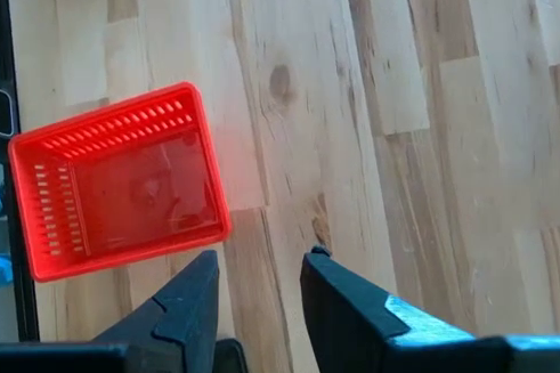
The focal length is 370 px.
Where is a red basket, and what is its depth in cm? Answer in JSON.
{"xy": [119, 184], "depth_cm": 32.8}
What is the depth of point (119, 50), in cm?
34.0
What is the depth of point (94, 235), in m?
0.33
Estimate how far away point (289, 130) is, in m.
0.31
